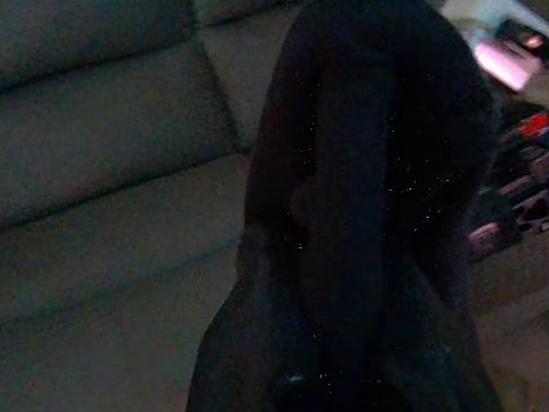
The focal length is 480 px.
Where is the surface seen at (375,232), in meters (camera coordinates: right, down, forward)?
(0.013, 0.004, 0.064)

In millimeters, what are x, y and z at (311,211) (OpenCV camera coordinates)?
(5, 1, 68)

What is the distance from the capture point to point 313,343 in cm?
6.0

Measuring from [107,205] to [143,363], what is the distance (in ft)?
1.234

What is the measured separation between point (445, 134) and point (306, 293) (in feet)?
0.105

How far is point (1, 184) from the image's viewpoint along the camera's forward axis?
33.68 inches

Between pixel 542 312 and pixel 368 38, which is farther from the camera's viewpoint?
pixel 542 312

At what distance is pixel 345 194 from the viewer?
0.063 metres

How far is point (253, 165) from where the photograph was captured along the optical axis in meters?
0.087

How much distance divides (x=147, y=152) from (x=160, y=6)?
0.270 metres

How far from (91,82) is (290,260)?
907 mm

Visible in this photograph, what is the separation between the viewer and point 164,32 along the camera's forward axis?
35.75 inches

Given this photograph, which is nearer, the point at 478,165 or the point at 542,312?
the point at 478,165

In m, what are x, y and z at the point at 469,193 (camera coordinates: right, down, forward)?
(0.032, -0.002, 0.079)

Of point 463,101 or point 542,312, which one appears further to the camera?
point 542,312

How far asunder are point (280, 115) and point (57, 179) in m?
0.880

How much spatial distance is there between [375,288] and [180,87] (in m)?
0.902

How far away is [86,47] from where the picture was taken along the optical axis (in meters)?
0.872

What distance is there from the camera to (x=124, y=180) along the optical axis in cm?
89.0

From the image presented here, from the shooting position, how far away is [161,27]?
90.4 centimetres

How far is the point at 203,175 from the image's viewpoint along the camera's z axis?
86.9 cm
